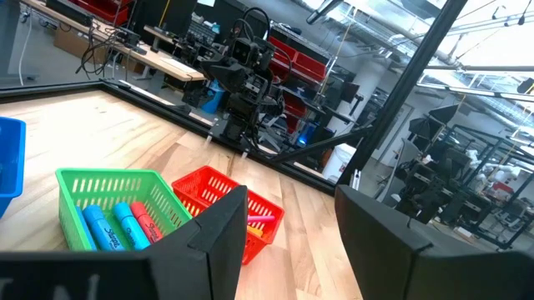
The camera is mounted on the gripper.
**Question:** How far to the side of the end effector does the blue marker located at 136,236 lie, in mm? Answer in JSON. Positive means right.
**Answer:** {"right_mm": -157}

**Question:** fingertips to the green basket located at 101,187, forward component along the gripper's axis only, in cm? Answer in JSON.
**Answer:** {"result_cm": 18.4}

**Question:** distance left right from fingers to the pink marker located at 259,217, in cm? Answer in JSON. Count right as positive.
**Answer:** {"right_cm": -2.7}

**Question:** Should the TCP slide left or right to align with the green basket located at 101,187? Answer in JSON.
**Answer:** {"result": "left"}

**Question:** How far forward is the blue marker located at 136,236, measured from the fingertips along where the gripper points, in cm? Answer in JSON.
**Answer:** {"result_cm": 14.9}

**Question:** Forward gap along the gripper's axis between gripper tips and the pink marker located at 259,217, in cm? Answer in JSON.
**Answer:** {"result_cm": 27.2}

